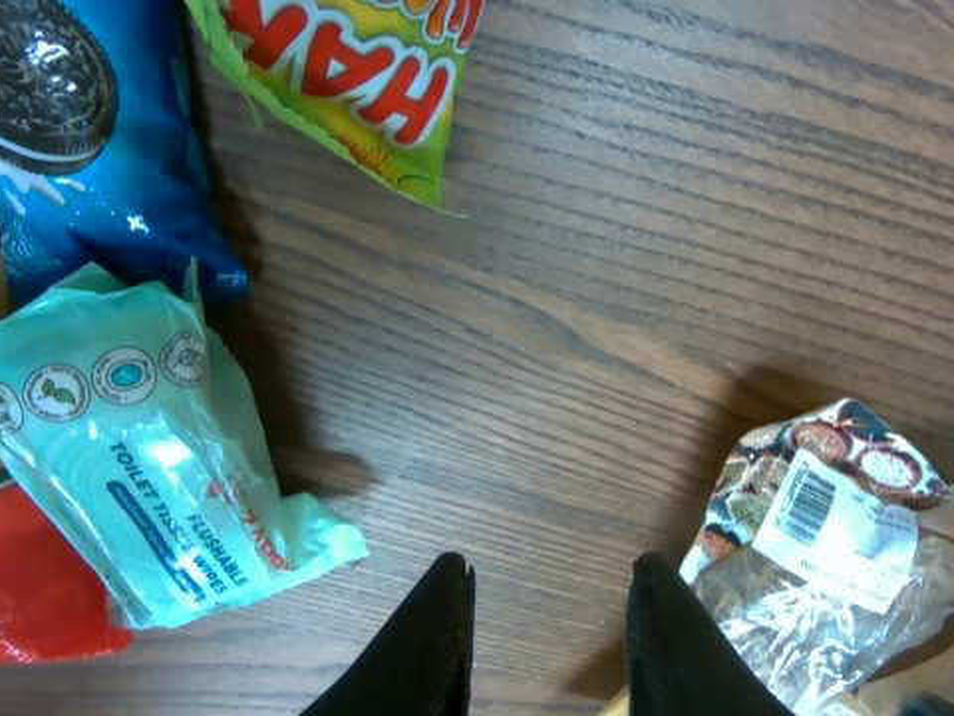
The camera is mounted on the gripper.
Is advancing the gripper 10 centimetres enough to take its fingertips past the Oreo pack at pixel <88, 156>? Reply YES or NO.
YES

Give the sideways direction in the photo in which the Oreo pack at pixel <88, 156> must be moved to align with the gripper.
right

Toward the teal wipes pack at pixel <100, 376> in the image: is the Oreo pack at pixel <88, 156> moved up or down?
down

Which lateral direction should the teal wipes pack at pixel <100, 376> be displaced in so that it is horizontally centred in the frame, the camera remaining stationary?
right

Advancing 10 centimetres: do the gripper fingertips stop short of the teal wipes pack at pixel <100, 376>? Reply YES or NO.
NO

